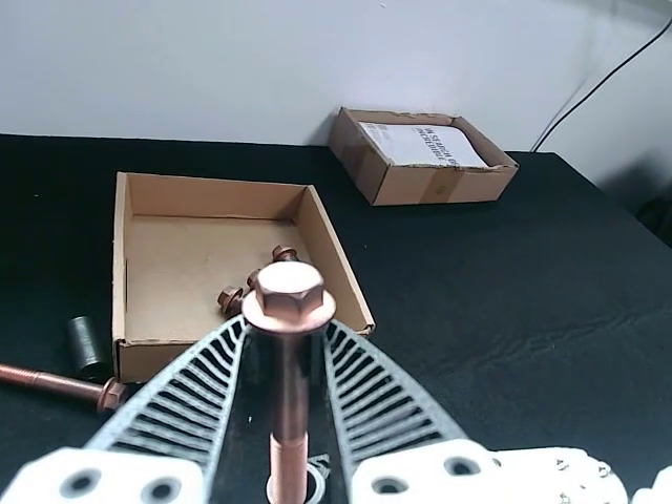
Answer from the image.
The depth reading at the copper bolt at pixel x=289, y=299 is 10.8cm.
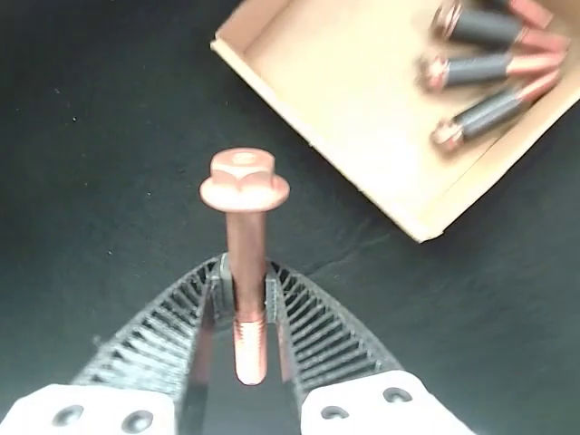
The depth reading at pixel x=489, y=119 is 22.2cm.
